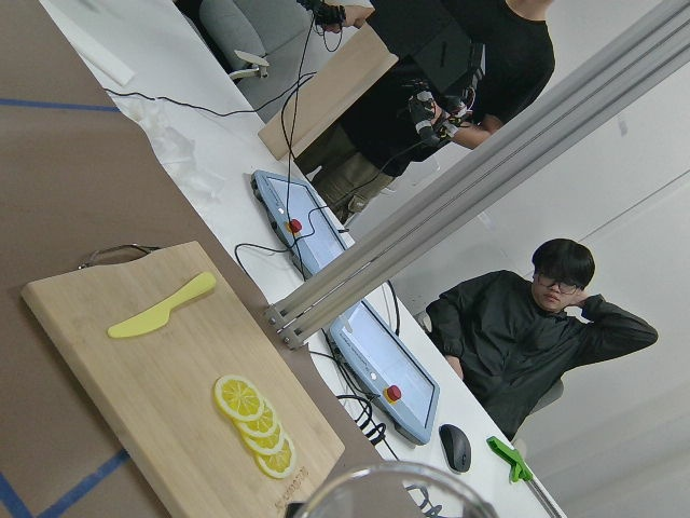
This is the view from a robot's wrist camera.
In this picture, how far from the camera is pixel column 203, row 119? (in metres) Roughly 1.140 m
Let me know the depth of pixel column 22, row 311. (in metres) Roughly 0.435 m
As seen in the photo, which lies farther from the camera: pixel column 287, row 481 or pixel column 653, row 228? Pixel column 653, row 228
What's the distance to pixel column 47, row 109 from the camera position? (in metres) Roughly 0.611 m
